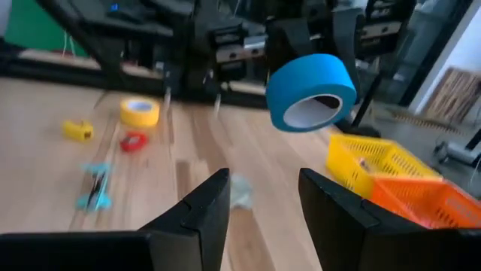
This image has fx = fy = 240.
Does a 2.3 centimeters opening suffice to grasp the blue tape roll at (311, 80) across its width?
No
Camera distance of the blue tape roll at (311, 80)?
14.8 centimeters
